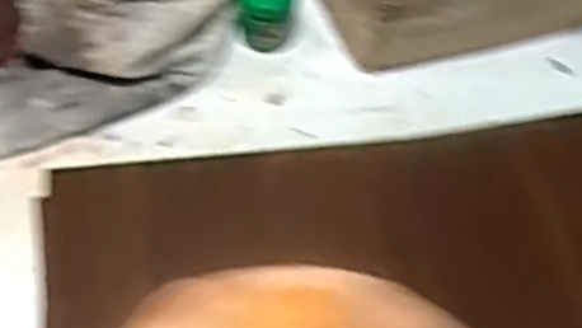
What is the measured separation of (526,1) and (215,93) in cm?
21.6

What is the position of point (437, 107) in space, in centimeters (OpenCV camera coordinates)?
(9.9, -3.8, 59.2)

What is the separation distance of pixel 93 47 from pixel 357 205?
21.0 cm

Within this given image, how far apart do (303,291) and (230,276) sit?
32 mm

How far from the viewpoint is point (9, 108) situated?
0.56m

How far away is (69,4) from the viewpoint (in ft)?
1.86

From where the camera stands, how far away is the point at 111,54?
1.832 ft

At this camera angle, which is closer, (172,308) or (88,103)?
(172,308)

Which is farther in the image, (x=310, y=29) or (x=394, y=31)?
(x=310, y=29)

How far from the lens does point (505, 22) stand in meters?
0.59

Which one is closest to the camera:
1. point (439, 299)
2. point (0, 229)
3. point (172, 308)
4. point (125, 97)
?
point (172, 308)

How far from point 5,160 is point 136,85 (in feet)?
0.32

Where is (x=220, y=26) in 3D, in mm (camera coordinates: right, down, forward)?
(-49, -95, 597)

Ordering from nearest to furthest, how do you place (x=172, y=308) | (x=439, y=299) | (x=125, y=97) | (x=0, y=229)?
(x=172, y=308), (x=439, y=299), (x=0, y=229), (x=125, y=97)

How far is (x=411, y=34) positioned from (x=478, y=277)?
0.601ft

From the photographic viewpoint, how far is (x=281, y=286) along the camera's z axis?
343 mm

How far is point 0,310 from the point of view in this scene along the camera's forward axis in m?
0.49

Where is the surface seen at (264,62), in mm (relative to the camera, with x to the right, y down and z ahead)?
(-18, -70, 598)

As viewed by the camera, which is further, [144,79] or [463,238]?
[144,79]

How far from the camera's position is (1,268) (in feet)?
1.65

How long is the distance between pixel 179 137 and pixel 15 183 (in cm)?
10.7

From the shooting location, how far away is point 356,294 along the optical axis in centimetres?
33.9

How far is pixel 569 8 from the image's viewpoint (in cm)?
60.5
